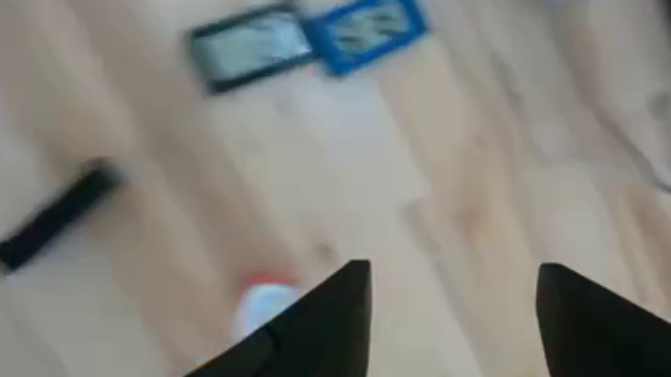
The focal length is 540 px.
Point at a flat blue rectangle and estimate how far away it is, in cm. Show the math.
Location: (369, 24)
Edge pixels: (314, 52), (417, 6)
Span in the image = sqrt((417 - 314)^2 + (52 - 6)^2) = 113 px
Real span ≈ 6.6 cm
Depth = focal length * real span / span in the image = 540 * 6.6 / 113 = 31.5 cm
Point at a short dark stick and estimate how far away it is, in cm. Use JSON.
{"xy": [48, 216], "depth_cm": 23.8}
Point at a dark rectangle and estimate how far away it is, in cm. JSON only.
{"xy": [248, 44], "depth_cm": 28.2}
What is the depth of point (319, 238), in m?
0.32
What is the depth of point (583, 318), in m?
0.08
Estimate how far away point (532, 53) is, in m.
0.35
